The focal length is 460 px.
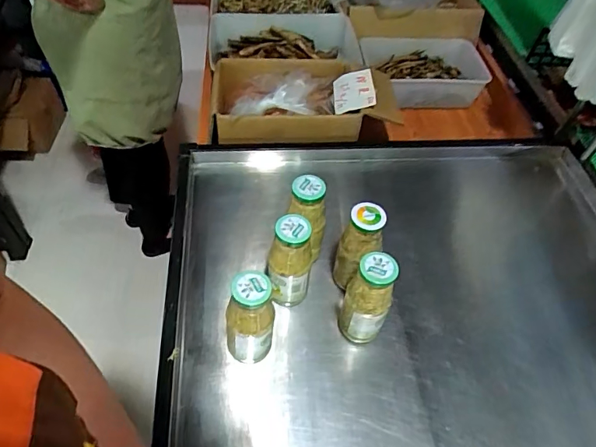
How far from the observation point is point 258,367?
676 mm

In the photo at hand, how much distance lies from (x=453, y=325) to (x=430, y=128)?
64.2cm

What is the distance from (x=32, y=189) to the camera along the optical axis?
182.3cm

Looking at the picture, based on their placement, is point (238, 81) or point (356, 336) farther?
point (238, 81)

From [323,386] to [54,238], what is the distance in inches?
59.83

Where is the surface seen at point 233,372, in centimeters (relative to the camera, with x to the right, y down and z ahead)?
(-9.4, 21.9, 66.9)

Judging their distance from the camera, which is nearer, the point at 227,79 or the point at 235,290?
the point at 235,290

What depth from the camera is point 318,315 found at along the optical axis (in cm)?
73.8

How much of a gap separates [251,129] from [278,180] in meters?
0.120

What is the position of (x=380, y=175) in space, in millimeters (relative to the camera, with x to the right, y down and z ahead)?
(163, -94, 898)

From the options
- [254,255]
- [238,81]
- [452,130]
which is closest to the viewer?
[254,255]

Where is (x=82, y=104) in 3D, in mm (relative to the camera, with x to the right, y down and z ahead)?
(-511, -282, 1082)

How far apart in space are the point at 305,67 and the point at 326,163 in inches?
11.26

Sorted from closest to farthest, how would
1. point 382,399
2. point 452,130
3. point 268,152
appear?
point 382,399 < point 268,152 < point 452,130

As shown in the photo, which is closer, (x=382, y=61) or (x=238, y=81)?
(x=238, y=81)

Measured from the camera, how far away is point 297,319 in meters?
0.729

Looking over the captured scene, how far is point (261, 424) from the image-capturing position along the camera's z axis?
622 mm

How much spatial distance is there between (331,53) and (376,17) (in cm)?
14.9

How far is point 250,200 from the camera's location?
33.78 inches

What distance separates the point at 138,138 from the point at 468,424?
97.6cm

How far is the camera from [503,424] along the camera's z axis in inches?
24.50

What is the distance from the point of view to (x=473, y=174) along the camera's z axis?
3.086 feet

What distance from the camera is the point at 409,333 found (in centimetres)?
70.6
